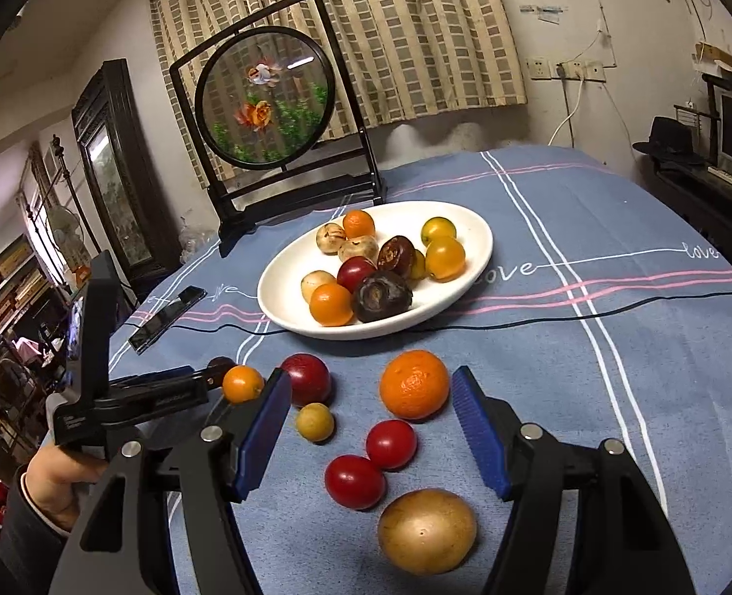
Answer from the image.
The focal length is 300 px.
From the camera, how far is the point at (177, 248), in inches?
Roughly 57.1 inches.

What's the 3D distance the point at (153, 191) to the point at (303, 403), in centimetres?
Close to 166.9 centimetres.

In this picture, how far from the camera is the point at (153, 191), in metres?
Close to 1.273 metres.

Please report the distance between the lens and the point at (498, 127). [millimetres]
929 millimetres, roughly.

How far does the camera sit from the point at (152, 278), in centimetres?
The camera is 149.4 centimetres from the point at (152, 278).

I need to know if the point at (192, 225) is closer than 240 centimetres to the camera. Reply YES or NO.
YES.

